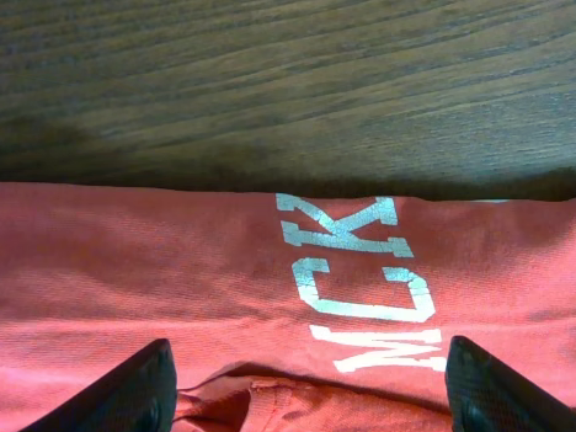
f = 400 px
What's the range from the camera to point (479, 56)? Roughly is fine. Write numbers in words.
Five inches.

What's the range from the camera to point (548, 410)? Roughly is fine. Write numbers in words.
Two inches.

What's the range from the camera to point (118, 372)? Roughly is fine. Write numbers in words.
Three inches.

What's the range from the camera to point (315, 291)? Roughly is fine. Write numbers in words.
Five inches.

What's the range from the camera to point (428, 106)? Roughly is fine. Write numbers in words.
Five inches.

What's the range from the camera to point (321, 95)? Roughly is fine. Write numbers in words.
Five inches.

